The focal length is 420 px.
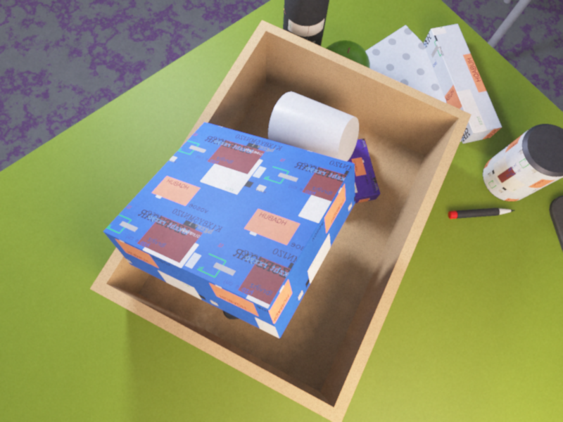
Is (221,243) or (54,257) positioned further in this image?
(54,257)

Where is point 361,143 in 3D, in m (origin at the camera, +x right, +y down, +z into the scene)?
(0.117, -0.099, 0.611)

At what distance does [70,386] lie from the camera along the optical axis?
0.535 meters

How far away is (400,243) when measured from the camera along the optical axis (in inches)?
19.91

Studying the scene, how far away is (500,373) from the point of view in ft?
1.825

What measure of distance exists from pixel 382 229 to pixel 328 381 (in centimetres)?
22.2

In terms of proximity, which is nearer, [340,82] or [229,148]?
[229,148]

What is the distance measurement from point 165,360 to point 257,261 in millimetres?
274

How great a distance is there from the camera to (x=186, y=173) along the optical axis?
44.4cm

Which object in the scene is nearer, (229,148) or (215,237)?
(215,237)

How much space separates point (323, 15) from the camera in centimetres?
56.0

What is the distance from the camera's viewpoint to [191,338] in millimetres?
442

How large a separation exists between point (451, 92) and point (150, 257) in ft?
1.697

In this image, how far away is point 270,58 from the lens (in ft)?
1.981

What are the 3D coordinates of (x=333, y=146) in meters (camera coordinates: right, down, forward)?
(0.067, -0.082, 0.531)

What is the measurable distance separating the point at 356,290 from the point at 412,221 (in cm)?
13.8

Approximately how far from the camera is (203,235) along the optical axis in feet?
1.275
